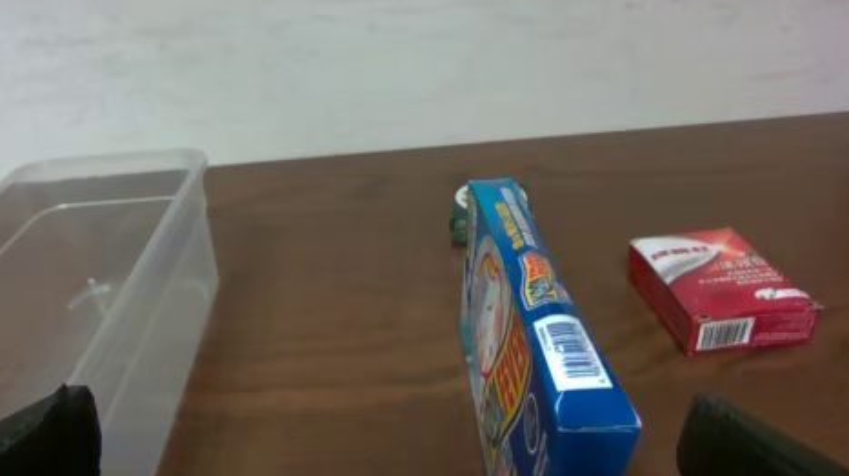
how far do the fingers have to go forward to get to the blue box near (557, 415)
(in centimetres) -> about 7.1 cm
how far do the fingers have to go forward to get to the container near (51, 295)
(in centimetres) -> about 27.4 cm
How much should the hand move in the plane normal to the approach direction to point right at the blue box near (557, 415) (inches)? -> right: 2.1 in, down: 2.4 in
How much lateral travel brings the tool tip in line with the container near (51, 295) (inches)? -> left: 9.2 in
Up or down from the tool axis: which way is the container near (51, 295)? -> down
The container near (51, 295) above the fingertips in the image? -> yes
